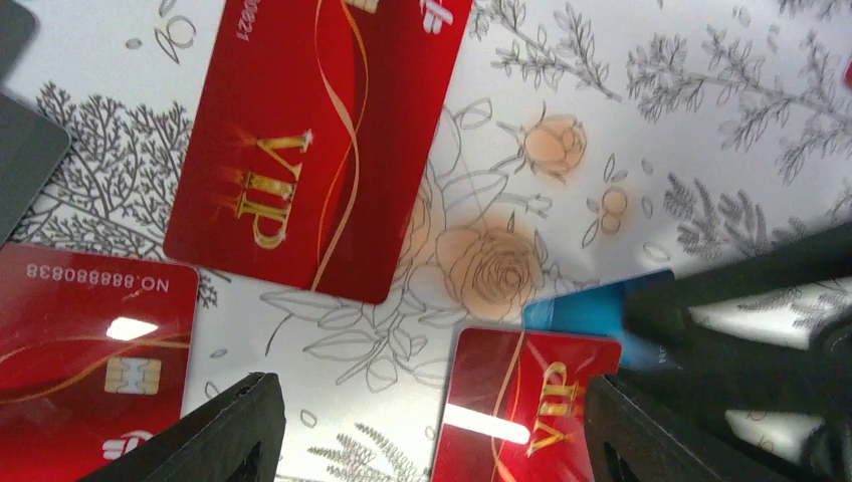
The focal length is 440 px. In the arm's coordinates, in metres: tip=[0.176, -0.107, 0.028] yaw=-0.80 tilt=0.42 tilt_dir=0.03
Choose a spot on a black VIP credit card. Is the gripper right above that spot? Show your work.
Black VIP credit card: pixel (33, 140)
Going straight down, the gripper lands at: (410, 355)
Gap right in the picture: about -0.079 m
Gap up in the picture: about 0.057 m
Picture right, in the arm's axes = (cos(yaw), sin(yaw)) = (cos(-0.80), sin(-0.80)) = (0.697, -0.717)
Picture up, in the arm's axes = (-sin(yaw), cos(yaw)) = (0.717, 0.697)
Move = gap right * picture right + gap up * picture up = -0.079 * (0.697, -0.717) + 0.057 * (0.717, 0.697) = (-0.014, 0.096) m
Target = tip + move = (0.176, -0.107) + (-0.014, 0.096) = (0.162, -0.011) m
Distance to move = sqrt((-0.014)^2 + 0.096^2) = 0.097 m
Lined up (within 0.02 m)? 0.097 >= 0.02, so no
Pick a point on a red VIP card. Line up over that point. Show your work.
Red VIP card: pixel (95, 310)
Going straight down, the gripper lands at: (410, 355)
Gap right in the picture: about -0.072 m
Gap up in the picture: about 0.019 m
Picture right, in the arm's axes = (cos(yaw), sin(yaw)) = (cos(-0.80), sin(-0.80)) = (0.697, -0.717)
Picture up, in the arm's axes = (-sin(yaw), cos(yaw)) = (0.717, 0.697)
Move = gap right * picture right + gap up * picture up = -0.072 * (0.697, -0.717) + 0.019 * (0.717, 0.697) = (-0.037, 0.065) m
Target = tip + move = (0.176, -0.107) + (-0.037, 0.065) = (0.139, -0.042) m
Distance to move = sqrt((-0.037)^2 + 0.065^2) = 0.075 m
Lined up before moving (within 0.02 m)? 0.075 >= 0.02, so no
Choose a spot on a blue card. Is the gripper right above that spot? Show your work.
Blue card: pixel (584, 311)
Going straight down, the gripper lands at: (410, 355)
Gap right in the picture: about 0.054 m
Gap up in the picture: about 0.007 m
Picture right, in the arm's axes = (cos(yaw), sin(yaw)) = (cos(-0.80), sin(-0.80)) = (0.697, -0.717)
Picture up, in the arm's axes = (-sin(yaw), cos(yaw)) = (0.717, 0.697)
Move = gap right * picture right + gap up * picture up = 0.054 * (0.697, -0.717) + 0.007 * (0.717, 0.697) = (0.043, -0.034) m
Target = tip + move = (0.176, -0.107) + (0.043, -0.034) = (0.219, -0.141) m
Distance to move = sqrt(0.043^2 + (-0.034)^2) = 0.055 m
Lined up (within 0.02 m)? 0.055 >= 0.02, so no
